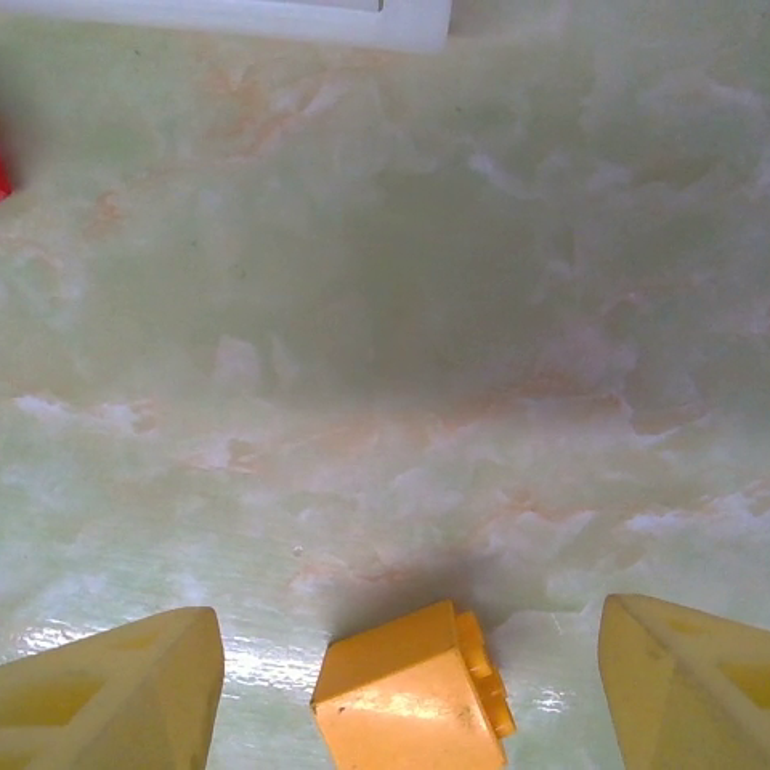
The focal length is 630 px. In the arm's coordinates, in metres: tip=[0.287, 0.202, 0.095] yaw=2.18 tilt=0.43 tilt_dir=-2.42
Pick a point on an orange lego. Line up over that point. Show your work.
Orange lego: pixel (409, 690)
Going straight down, the gripper lands at: (422, 514)
Error right in the picture ~ -0.003 m
Error up in the picture ~ -0.036 m
Picture right, in the arm's axes = (cos(yaw), sin(yaw)) = (cos(2.18), sin(2.18)) = (-0.572, 0.820)
Picture up, in the arm's axes = (-sin(yaw), cos(yaw)) = (-0.820, -0.572)
Move = error right * picture right + error up * picture up = -0.003 * (-0.572, 0.820) + (-0.036) * (-0.820, -0.572) = (0.031, 0.018) m
New position = tip + move = (0.287, 0.202) + (0.031, 0.018) = (0.318, 0.220) m
Length of the move = sqrt(0.031**2 + 0.018**2) = 0.036 m
Lined up to begin with (within 0.02 m)? 0.036 >= 0.02, so no
